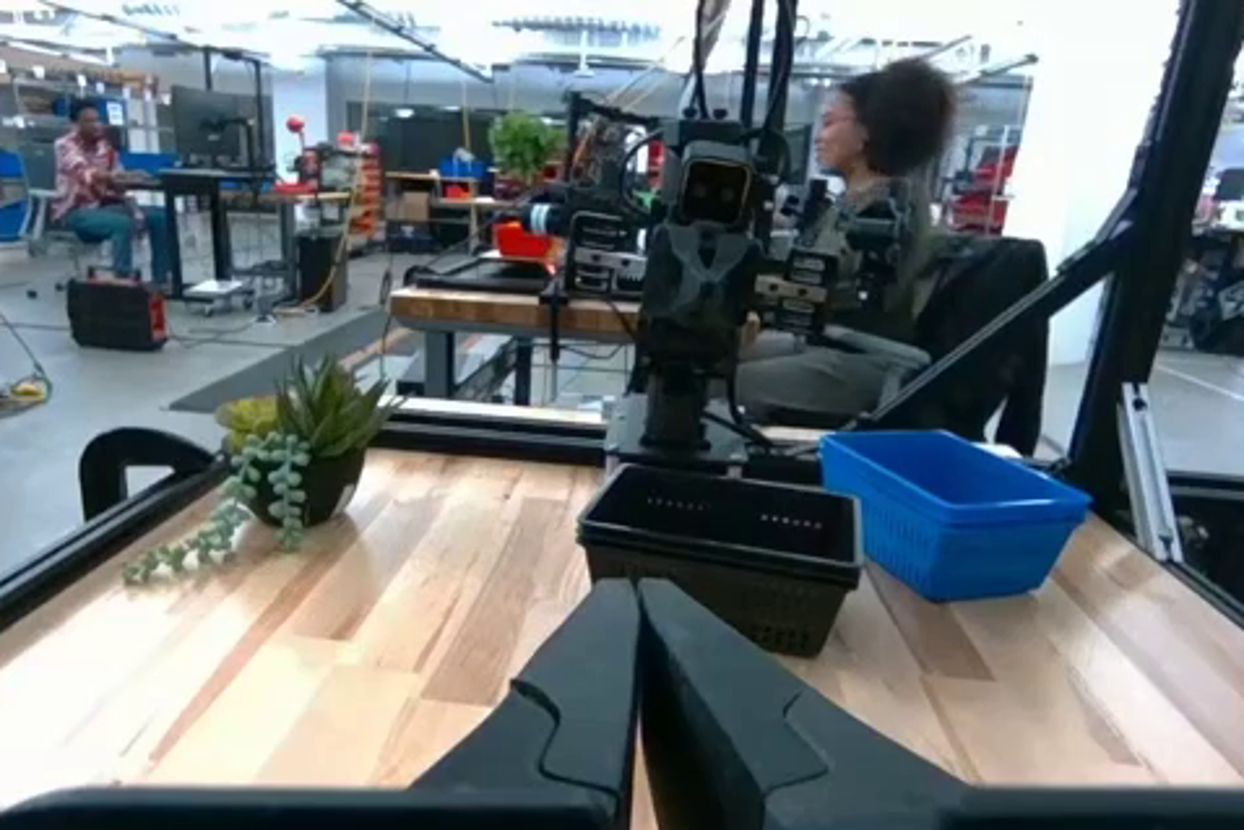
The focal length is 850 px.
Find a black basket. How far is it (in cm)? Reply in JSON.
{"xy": [792, 571], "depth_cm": 45.0}
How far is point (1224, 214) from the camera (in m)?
4.257
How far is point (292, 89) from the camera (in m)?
4.609
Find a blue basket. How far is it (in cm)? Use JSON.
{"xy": [972, 521], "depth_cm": 51.4}
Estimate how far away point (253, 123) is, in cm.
452.0
